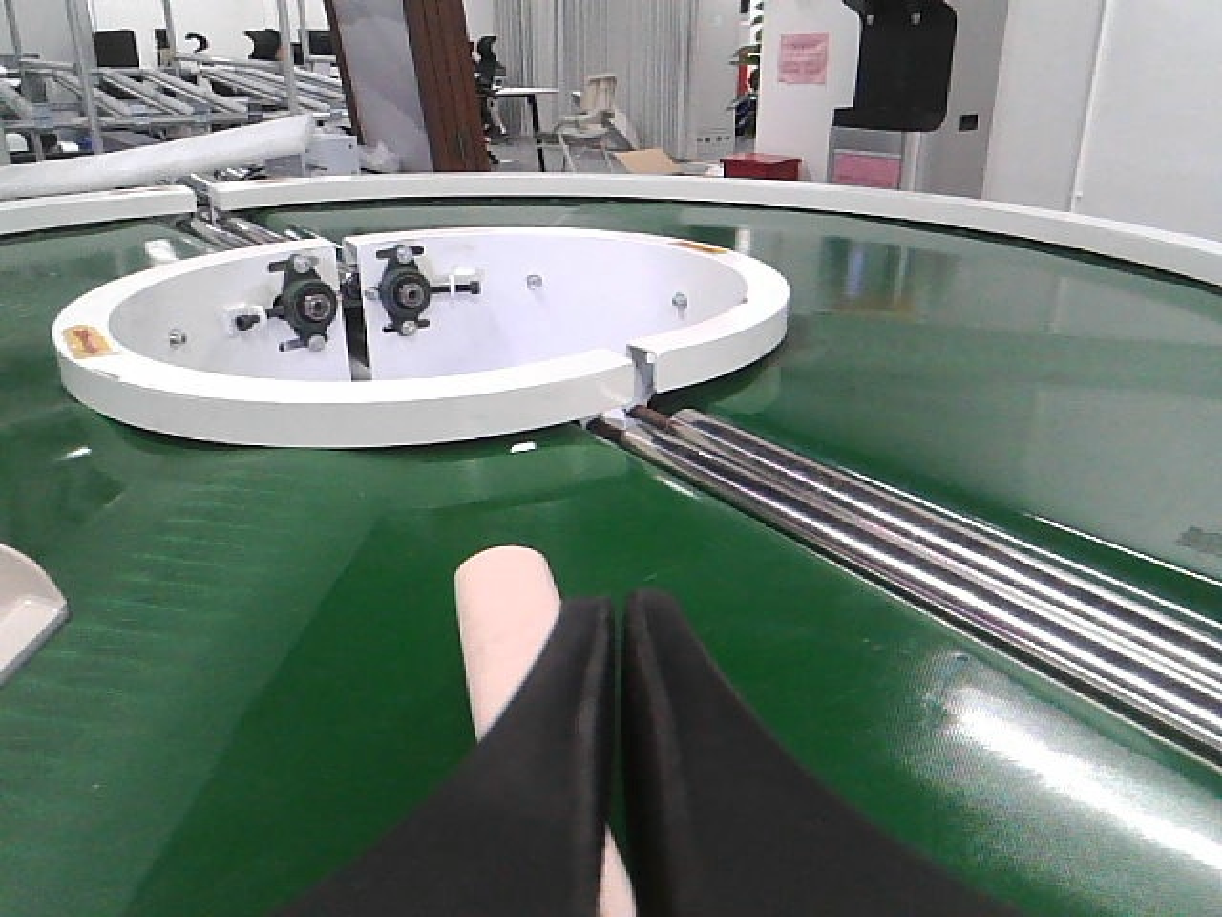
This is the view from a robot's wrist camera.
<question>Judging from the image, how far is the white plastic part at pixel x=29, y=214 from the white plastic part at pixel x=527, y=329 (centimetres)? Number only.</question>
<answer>73.4</answer>
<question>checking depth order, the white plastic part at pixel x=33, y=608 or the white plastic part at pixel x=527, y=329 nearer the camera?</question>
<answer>white plastic part at pixel x=33, y=608</answer>
